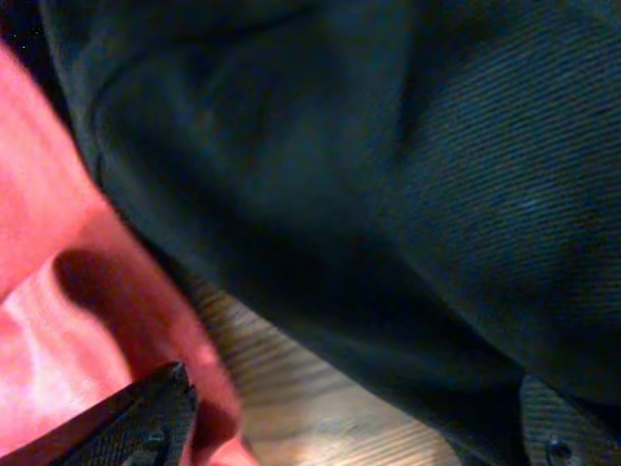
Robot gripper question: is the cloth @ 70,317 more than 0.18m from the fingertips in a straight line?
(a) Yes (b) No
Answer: b
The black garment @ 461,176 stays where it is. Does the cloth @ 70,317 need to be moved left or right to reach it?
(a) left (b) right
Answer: b
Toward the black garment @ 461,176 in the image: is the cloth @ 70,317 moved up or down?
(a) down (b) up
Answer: b
